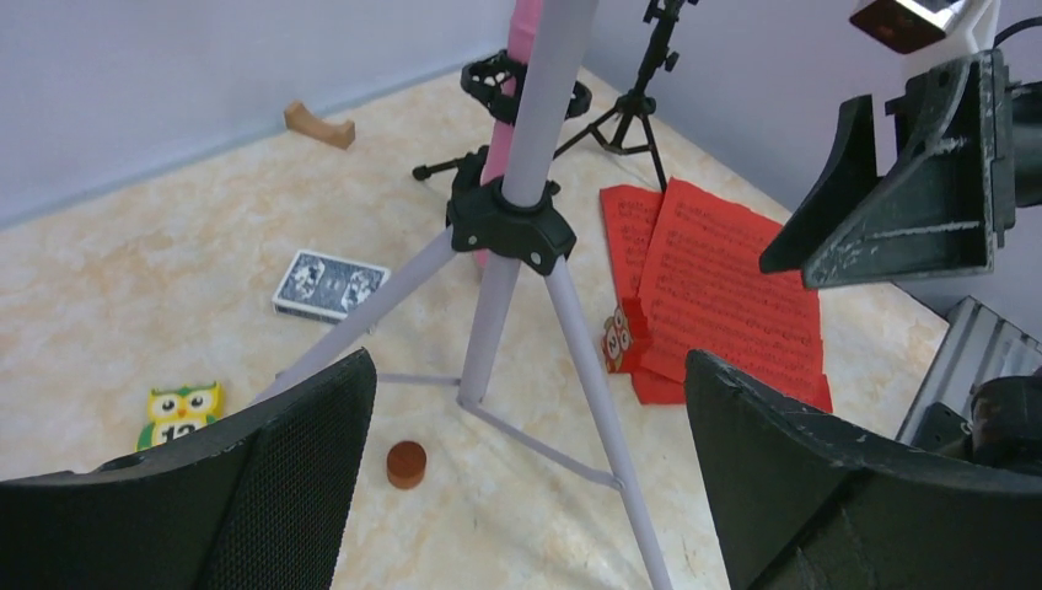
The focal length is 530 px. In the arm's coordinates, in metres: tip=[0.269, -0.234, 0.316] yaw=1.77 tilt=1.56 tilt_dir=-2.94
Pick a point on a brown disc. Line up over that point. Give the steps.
Brown disc: pixel (407, 464)
Where the gripper would land: (455, 584)
Gap right in the image ≈ -0.044 m
Gap up in the image ≈ 0.072 m
Image right, in the arm's axes = (cos(yaw), sin(yaw)) = (cos(1.77), sin(1.77)) = (-0.198, 0.980)
Image up, in the arm's axes = (-sin(yaw), cos(yaw)) = (-0.980, -0.198)
Move = gap right * image right + gap up * image up = -0.044 * (-0.198, 0.980) + 0.072 * (-0.980, -0.198) = (-0.062, -0.057) m
Goal = tip + move = (0.269, -0.234) + (-0.062, -0.057) = (0.207, -0.291) m
Distance to move = sqrt((-0.062)^2 + (-0.057)^2) = 0.084 m
Already lined up (within 0.02 m)? 0.084 >= 0.02, so no
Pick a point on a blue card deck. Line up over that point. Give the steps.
Blue card deck: pixel (329, 282)
Where the gripper would land: (455, 584)
Gap right in the image ≈ -0.138 m
Gap up in the image ≈ 0.236 m
Image right, in the arm's axes = (cos(yaw), sin(yaw)) = (cos(1.77), sin(1.77)) = (-0.198, 0.980)
Image up, in the arm's axes = (-sin(yaw), cos(yaw)) = (-0.980, -0.198)
Move = gap right * image right + gap up * image up = -0.138 * (-0.198, 0.980) + 0.236 * (-0.980, -0.198) = (-0.204, -0.182) m
Goal = tip + move = (0.269, -0.234) + (-0.204, -0.182) = (0.065, -0.416) m
Distance to move = sqrt((-0.204)^2 + (-0.182)^2) = 0.273 m
Already lined up (within 0.02 m)? 0.273 >= 0.02, so no
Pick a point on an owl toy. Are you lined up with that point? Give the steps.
Owl toy: pixel (182, 412)
Where the gripper would land: (455, 584)
Gap right in the image ≈ -0.213 m
Gap up in the image ≈ 0.100 m
Image right, in the arm's axes = (cos(yaw), sin(yaw)) = (cos(1.77), sin(1.77)) = (-0.198, 0.980)
Image up, in the arm's axes = (-sin(yaw), cos(yaw)) = (-0.980, -0.198)
Move = gap right * image right + gap up * image up = -0.213 * (-0.198, 0.980) + 0.100 * (-0.980, -0.198) = (-0.056, -0.229) m
Goal = tip + move = (0.269, -0.234) + (-0.056, -0.229) = (0.213, -0.463) m
Distance to move = sqrt((-0.056)^2 + (-0.229)^2) = 0.236 m
Lined up (within 0.02 m)? 0.236 >= 0.02, so no
